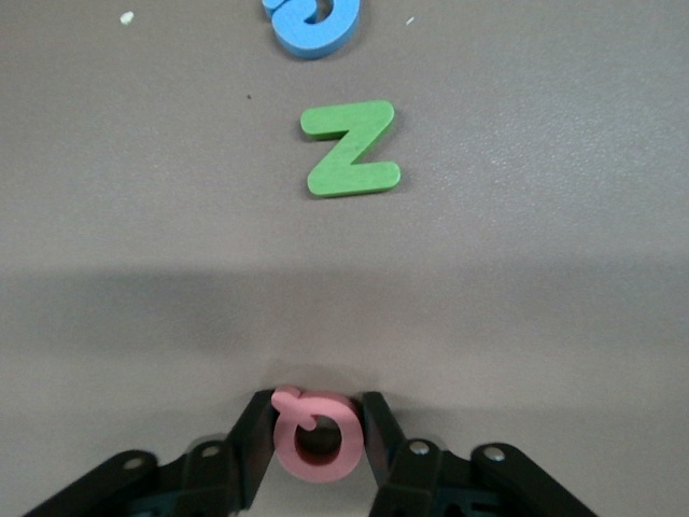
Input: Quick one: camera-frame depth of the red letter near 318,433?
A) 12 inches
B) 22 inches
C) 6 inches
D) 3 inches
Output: C) 6 inches
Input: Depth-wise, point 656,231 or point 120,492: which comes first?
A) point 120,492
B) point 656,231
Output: A) point 120,492
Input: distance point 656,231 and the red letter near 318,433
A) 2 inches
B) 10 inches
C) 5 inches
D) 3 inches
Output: C) 5 inches
